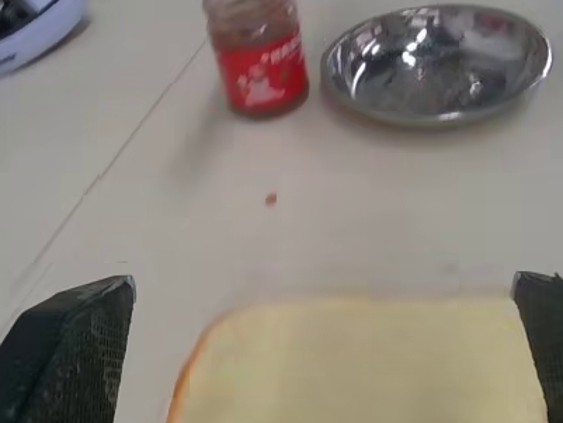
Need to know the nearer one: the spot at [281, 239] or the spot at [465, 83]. The spot at [281, 239].
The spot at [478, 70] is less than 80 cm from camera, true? Yes.
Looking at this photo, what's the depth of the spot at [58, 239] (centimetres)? About 32 cm.
